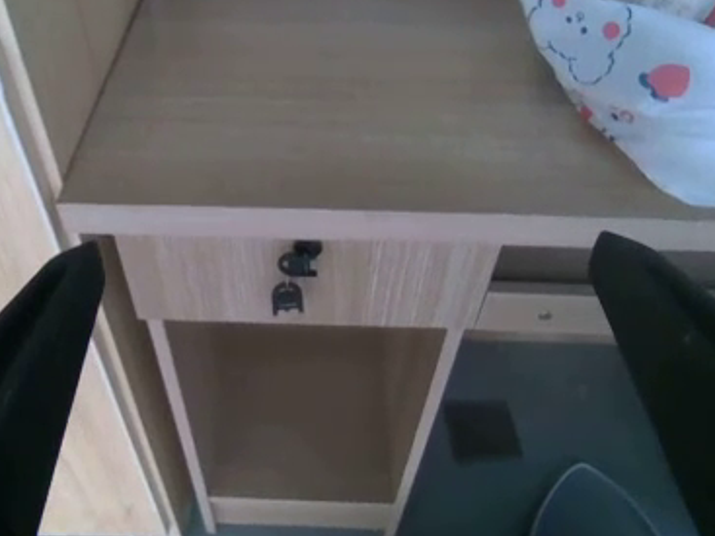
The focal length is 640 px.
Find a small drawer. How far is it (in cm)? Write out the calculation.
Location: (390, 283)
Edges: (126, 278), (485, 286)
Apparent size = √((485 − 126)² + (286 − 278)²) = 359 px
Physical size ≈ 29.1 cm
Distance from the camera = focal length × physical size / apparent size = 640 × 29.1 / 359 = 51.9 cm
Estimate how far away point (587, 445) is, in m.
1.061
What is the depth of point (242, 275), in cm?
50.7
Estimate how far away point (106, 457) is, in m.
0.728
